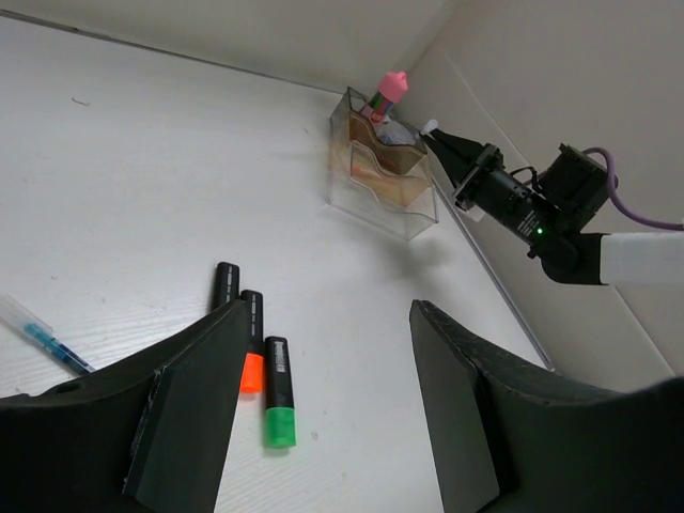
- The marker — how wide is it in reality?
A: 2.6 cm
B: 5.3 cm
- A
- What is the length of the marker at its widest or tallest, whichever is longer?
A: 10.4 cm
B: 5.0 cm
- A
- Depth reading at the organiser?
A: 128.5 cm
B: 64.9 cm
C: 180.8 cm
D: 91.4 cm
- B
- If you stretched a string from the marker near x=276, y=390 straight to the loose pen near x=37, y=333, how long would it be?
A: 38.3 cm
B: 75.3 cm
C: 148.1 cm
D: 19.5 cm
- D
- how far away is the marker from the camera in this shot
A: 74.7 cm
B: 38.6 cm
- B
